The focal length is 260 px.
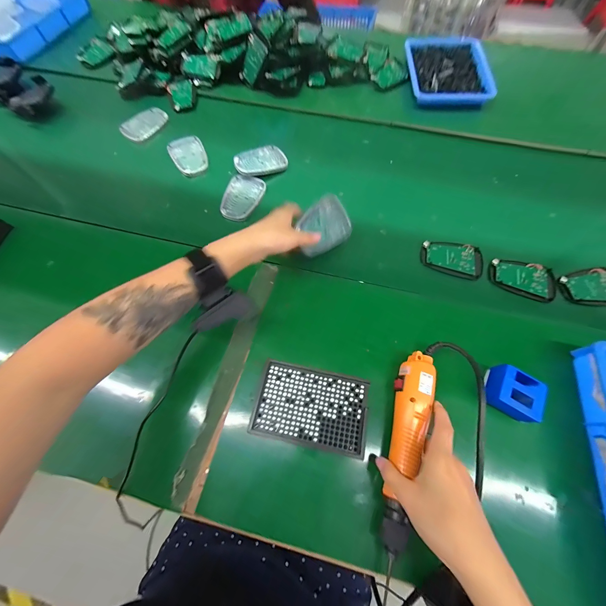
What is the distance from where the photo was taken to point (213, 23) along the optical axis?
630 millimetres

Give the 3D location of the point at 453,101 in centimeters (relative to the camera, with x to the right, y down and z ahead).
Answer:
(33.4, -44.8, 57.4)

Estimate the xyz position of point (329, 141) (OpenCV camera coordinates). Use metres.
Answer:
(0.063, -0.385, 0.614)

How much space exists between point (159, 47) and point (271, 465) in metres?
1.054

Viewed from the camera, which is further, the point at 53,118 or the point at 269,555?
the point at 53,118

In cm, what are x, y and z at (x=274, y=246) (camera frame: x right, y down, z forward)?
(-3.6, -7.0, 32.0)

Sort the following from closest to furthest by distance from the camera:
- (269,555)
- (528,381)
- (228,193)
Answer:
1. (528,381)
2. (269,555)
3. (228,193)

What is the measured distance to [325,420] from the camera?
31.6 centimetres

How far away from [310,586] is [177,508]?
0.224 m

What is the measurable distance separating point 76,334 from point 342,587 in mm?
467

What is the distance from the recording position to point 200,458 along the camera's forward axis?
12.21 inches

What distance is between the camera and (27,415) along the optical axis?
0.628 ft

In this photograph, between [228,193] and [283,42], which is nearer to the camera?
[228,193]

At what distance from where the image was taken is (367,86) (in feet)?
1.995

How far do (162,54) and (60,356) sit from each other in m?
0.791

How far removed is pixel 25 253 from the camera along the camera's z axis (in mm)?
455

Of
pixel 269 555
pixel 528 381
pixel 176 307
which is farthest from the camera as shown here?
pixel 269 555

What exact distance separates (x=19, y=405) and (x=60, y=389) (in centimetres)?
2.4

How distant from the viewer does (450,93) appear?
0.564m

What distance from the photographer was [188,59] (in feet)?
2.047

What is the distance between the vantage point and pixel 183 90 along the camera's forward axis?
2.040 feet

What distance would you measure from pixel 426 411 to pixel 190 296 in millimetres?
300

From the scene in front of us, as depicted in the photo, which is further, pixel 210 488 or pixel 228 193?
pixel 210 488
